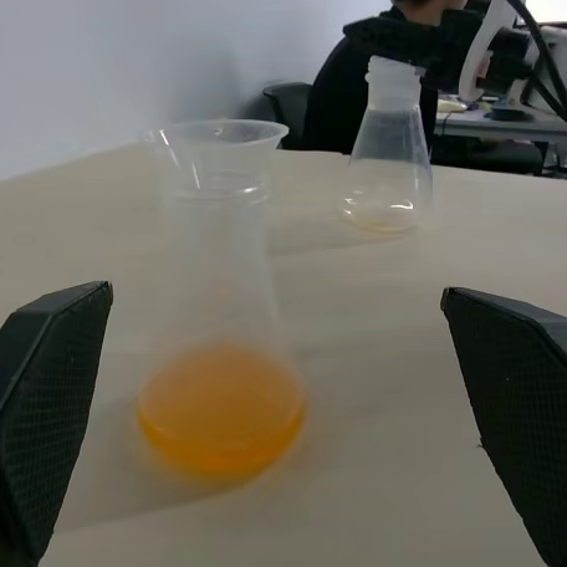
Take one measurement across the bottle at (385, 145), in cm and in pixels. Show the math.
Actual size ~ 6.9 cm
Edge pixels: (357, 139), (427, 155)
Size in the image = sqrt((427 - 357)**2 + (155 - 139)**2) = 72 px
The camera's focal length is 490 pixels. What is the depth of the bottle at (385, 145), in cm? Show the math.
Distance = focal length * actual size / size in the image = 490 * 6.9 / 72 = 47.0 cm
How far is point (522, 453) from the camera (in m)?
0.071
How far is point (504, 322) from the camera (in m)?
0.080
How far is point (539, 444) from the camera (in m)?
0.068
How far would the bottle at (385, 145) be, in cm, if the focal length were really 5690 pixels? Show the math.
Distance = focal length * actual size / size in the image = 5690 * 6.9 / 72 = 545.3 cm
